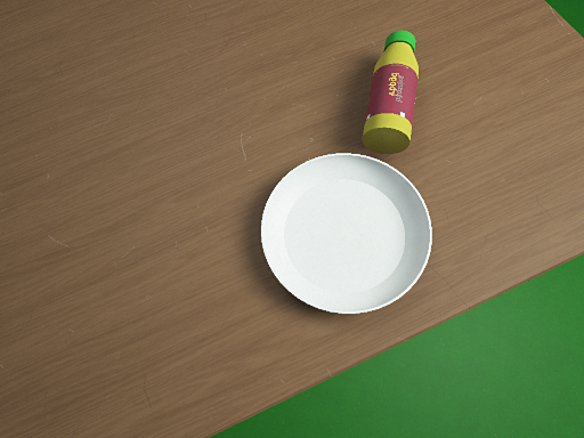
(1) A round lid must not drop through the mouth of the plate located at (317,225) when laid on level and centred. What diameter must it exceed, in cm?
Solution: 14.1 cm
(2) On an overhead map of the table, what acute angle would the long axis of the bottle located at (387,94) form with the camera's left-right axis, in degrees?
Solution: 78 deg
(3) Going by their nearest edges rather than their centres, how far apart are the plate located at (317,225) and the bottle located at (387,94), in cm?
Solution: 1.6 cm
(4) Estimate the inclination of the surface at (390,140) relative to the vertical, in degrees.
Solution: 0 deg
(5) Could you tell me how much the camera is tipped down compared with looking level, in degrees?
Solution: 69 deg
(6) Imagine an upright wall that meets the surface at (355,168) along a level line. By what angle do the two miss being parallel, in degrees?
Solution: 51 deg
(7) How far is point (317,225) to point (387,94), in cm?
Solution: 13.4 cm
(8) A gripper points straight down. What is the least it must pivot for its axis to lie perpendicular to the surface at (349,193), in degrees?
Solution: 0 deg
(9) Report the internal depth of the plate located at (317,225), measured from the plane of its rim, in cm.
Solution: 1.7 cm
